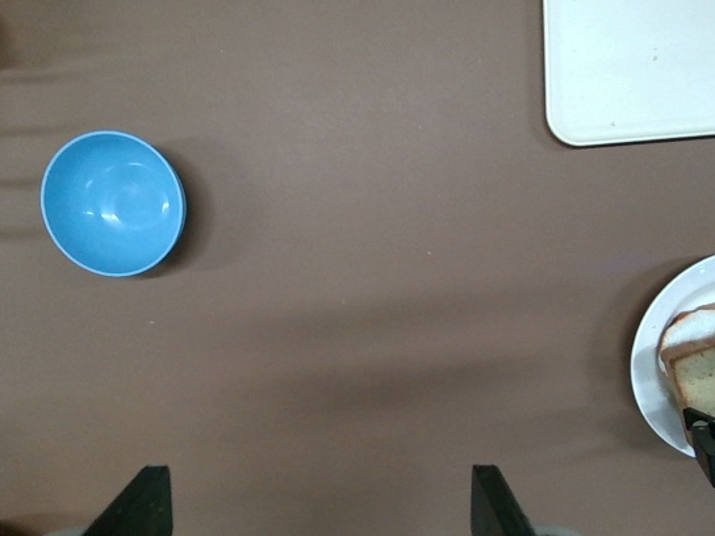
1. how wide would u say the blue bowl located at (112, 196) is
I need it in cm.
13.3 cm.
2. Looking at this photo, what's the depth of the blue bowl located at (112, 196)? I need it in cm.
51.0 cm.
